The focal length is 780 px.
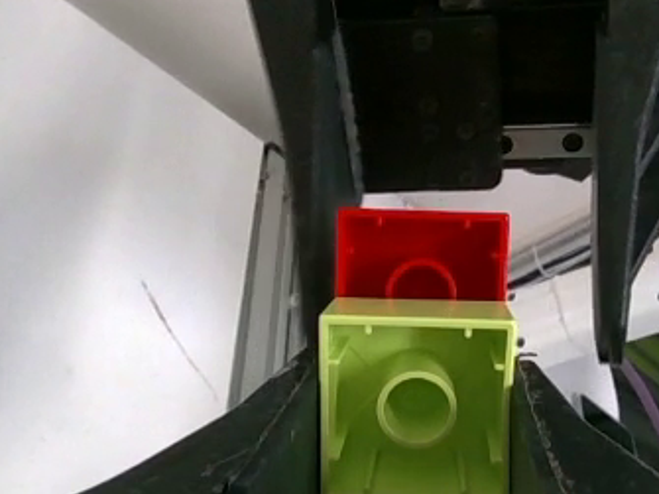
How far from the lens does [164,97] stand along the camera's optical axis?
686mm

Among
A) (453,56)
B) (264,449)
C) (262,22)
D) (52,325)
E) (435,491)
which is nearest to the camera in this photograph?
(264,449)

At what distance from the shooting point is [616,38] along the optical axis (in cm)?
15.4

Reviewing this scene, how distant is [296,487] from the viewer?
0.355 feet

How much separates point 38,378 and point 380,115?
356 millimetres

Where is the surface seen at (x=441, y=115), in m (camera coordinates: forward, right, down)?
(0.206, 0.030, -0.035)

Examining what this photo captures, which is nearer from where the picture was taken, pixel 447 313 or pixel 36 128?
pixel 447 313

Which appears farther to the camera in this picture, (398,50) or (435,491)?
(398,50)

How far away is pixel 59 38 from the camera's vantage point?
2.074 feet

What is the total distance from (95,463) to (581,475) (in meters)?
0.45

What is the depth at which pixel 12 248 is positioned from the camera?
0.52 m

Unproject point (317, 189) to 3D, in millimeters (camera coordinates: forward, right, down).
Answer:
(165, -2, -12)

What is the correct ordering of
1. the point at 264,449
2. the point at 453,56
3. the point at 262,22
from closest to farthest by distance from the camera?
the point at 264,449 < the point at 262,22 < the point at 453,56

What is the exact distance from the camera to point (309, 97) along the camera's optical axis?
169mm

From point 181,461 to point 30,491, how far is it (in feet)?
1.33

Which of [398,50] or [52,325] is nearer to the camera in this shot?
[398,50]

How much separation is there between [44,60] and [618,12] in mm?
534

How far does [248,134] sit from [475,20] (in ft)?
1.86

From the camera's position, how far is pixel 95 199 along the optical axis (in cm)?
58.2

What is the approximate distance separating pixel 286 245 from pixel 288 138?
55.3 cm

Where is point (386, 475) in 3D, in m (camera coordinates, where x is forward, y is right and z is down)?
(0.127, 0.010, 0.038)

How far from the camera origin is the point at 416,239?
14.4 cm

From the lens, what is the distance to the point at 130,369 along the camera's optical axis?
536 millimetres
